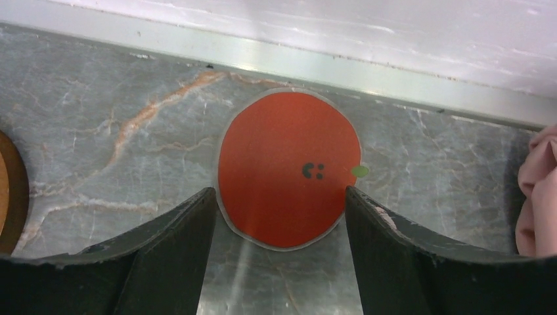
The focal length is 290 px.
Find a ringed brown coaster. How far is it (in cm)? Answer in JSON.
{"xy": [14, 182], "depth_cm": 14.5}
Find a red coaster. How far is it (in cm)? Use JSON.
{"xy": [291, 153], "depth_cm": 15.5}
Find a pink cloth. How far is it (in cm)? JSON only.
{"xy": [536, 224], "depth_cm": 12.9}
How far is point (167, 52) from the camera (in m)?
0.185
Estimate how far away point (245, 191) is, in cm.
15.2
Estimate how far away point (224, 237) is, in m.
0.150
